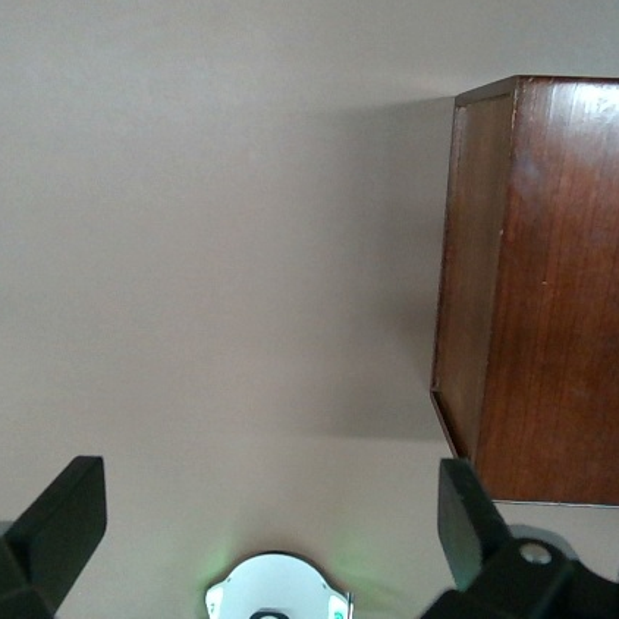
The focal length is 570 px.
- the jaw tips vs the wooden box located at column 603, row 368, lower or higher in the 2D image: Lower
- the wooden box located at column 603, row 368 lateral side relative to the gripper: Right
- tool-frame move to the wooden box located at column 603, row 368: Right: 24.5 cm / down: 3.8 cm / forward: 28.1 cm
